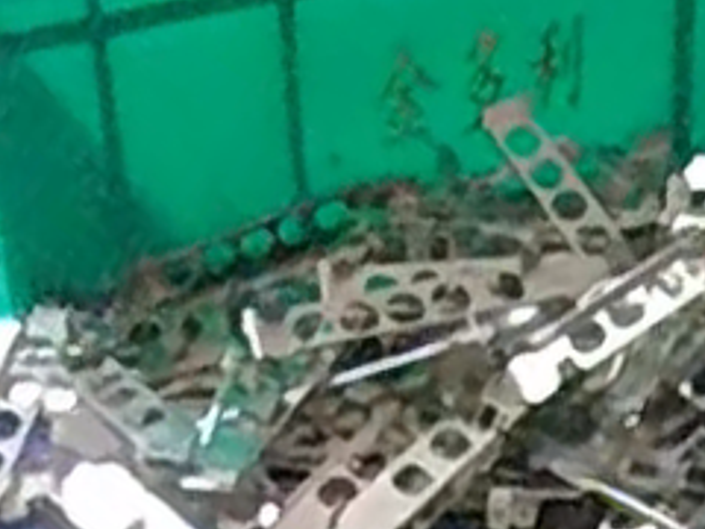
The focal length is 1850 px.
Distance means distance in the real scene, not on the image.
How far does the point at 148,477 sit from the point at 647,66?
0.265 m

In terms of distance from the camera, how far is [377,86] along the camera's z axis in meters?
0.694

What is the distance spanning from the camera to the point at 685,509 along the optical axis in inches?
22.23

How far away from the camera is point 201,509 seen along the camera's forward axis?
587 millimetres

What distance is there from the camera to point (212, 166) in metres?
0.688

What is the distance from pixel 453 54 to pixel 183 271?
0.131m

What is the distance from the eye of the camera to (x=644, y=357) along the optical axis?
60.5cm

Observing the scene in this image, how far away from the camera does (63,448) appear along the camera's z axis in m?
0.626

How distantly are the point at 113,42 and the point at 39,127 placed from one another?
0.044 metres

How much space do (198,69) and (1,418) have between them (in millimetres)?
140

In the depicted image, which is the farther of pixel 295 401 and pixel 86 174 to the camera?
pixel 86 174

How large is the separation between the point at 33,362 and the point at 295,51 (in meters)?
0.145

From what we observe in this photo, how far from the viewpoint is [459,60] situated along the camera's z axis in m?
0.700

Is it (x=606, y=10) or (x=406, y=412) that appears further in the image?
(x=606, y=10)

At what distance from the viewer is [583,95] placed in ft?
2.377

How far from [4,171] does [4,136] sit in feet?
0.059

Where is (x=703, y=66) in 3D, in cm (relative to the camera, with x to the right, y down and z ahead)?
(14.1, -8.0, 73.4)

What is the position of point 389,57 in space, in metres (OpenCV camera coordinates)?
(0.014, -0.077, 0.688)

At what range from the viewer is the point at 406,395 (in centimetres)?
60.8

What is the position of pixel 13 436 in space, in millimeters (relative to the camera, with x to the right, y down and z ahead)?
(-113, 57, 626)

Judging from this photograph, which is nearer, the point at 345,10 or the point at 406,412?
the point at 406,412
